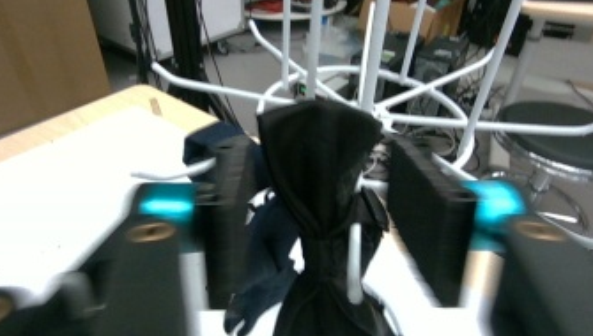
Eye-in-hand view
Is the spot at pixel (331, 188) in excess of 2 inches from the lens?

yes

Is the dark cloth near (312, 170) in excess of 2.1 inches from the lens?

yes

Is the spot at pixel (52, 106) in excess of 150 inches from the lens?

no

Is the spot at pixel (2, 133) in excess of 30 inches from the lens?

yes

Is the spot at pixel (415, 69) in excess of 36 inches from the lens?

yes

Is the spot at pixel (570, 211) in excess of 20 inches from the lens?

yes

